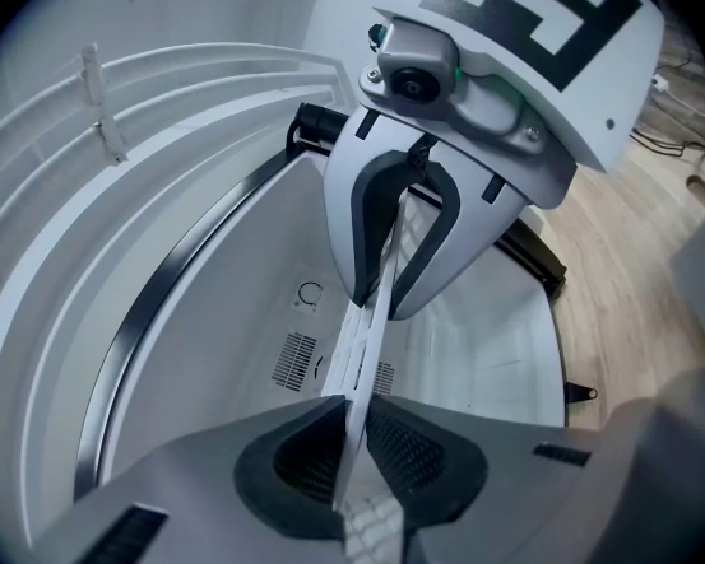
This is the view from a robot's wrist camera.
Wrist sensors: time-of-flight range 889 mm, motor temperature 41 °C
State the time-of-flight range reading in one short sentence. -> The time-of-flight range reading is 889 mm.
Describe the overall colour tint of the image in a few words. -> Cool, slightly bluish
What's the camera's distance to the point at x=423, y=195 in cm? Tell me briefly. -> In camera coordinates, the point at x=423, y=195 has a depth of 22.3 cm.
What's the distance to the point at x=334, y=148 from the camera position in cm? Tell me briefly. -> The distance from the camera to the point at x=334, y=148 is 10.2 cm.
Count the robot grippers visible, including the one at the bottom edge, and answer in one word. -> Two
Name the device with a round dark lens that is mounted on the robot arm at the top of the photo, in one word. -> Camera
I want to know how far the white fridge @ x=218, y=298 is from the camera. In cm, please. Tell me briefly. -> In camera coordinates, the white fridge @ x=218, y=298 has a depth of 13.1 cm.
